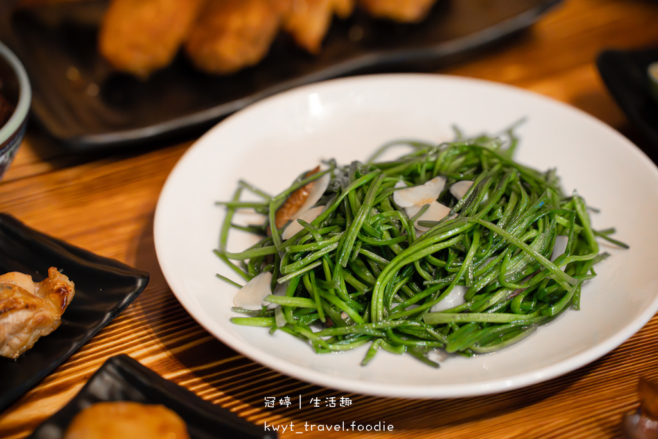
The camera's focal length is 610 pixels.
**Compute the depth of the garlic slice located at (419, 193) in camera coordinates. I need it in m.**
0.26 m.

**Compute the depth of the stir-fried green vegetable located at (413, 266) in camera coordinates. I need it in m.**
0.24 m.

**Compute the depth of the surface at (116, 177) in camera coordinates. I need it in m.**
0.34 m.

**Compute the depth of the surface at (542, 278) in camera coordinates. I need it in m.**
0.24 m.

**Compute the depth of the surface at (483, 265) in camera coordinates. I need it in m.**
0.24 m.

